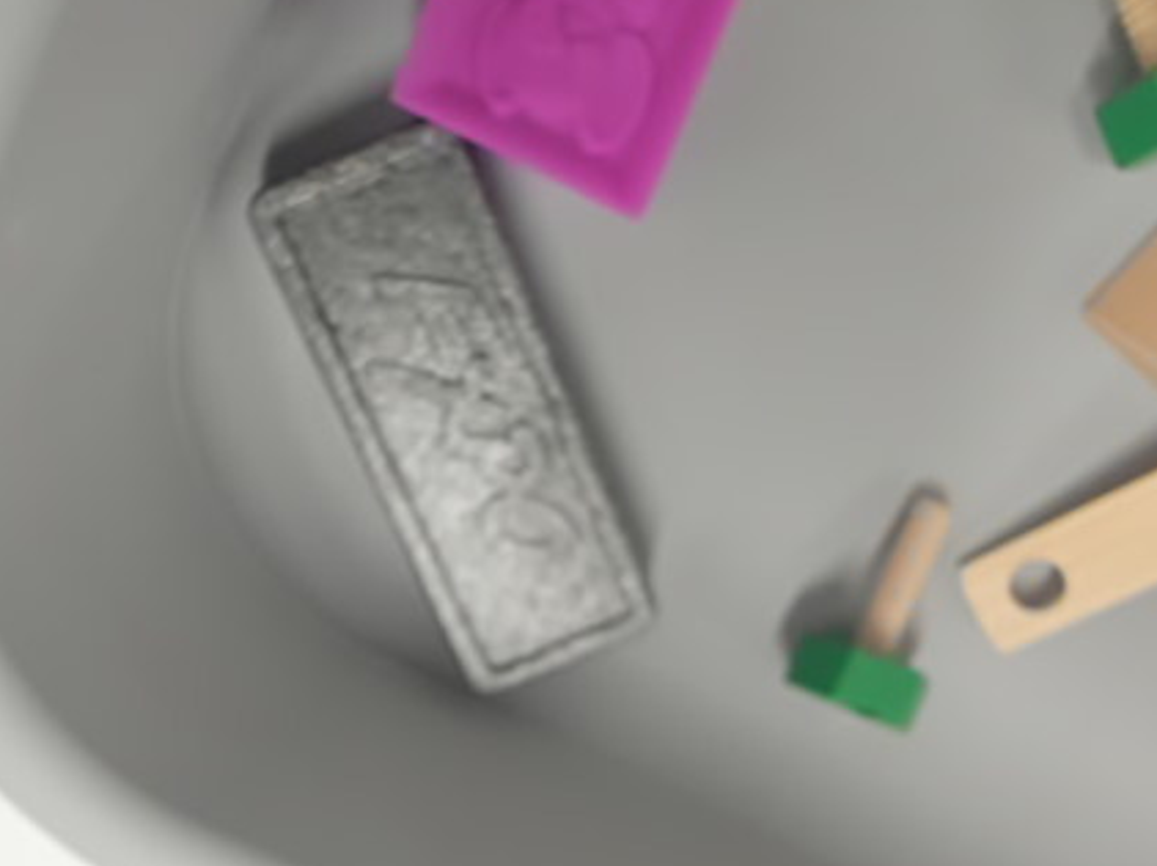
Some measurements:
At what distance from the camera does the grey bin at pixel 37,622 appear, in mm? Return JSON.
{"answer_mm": 258}

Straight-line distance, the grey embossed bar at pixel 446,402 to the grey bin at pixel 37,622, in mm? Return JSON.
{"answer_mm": 104}

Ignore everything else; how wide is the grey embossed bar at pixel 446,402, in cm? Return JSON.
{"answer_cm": 4.9}

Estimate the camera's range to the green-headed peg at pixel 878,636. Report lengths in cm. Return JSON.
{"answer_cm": 35.2}

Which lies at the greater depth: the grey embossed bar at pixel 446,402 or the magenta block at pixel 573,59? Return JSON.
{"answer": "grey embossed bar"}

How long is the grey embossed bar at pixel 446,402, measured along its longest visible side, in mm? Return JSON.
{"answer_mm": 126}

